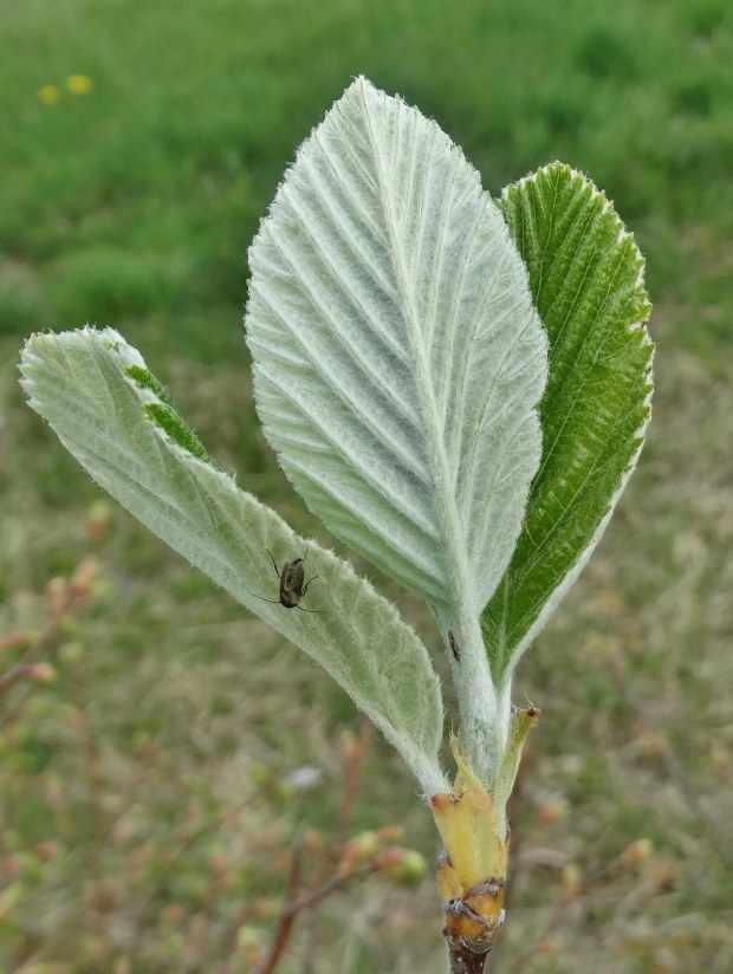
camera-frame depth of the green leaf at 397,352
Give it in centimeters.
16.8 centimetres
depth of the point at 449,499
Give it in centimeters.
16.3 centimetres
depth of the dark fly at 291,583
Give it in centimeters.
15.8 centimetres
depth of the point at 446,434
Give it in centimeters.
16.8 centimetres
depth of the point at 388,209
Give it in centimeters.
16.6 centimetres
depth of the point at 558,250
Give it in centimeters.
17.4 centimetres
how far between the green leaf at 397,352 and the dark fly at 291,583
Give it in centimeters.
2.9 centimetres
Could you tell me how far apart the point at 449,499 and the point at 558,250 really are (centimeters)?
3.3 centimetres
